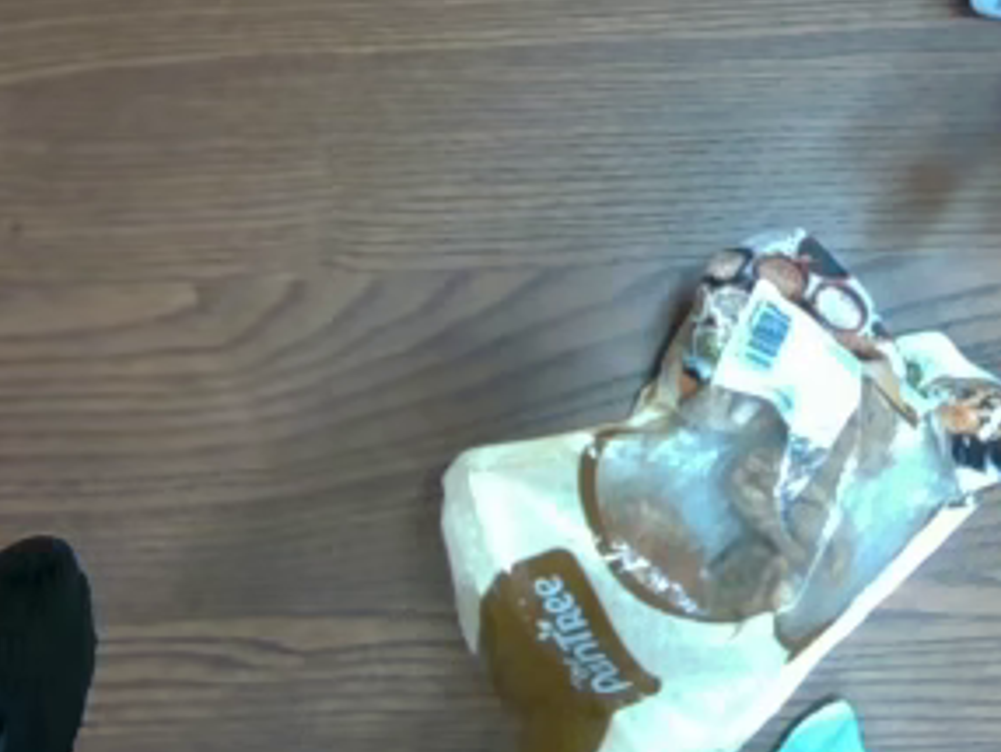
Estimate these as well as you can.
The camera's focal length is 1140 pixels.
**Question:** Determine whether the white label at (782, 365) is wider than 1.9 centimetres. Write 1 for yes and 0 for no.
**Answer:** 1

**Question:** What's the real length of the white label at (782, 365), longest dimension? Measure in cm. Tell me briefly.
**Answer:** 5.0 centimetres or so.

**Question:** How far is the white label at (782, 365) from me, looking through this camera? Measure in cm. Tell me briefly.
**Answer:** Looks like 38.4 centimetres.

